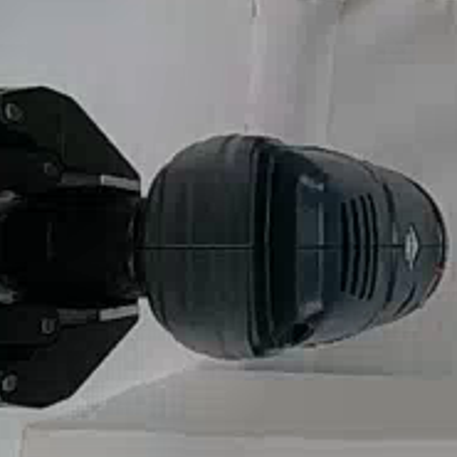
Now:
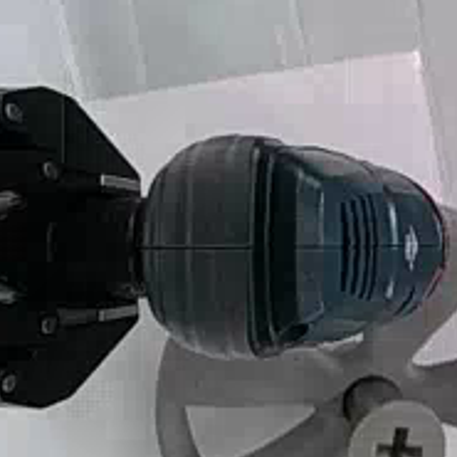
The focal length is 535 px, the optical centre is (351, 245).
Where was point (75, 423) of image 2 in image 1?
out of view
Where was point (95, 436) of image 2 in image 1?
out of view
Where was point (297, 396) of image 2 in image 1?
out of view
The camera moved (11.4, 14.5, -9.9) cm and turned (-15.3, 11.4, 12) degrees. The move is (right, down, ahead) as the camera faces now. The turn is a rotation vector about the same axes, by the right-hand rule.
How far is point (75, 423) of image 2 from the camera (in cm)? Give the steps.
In image 1: out of view, so can't triangulate
Estimated depth ≈ 41.8 cm
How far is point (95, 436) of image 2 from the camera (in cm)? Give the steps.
In image 1: out of view, so can't triangulate
Estimated depth ≈ 42.2 cm
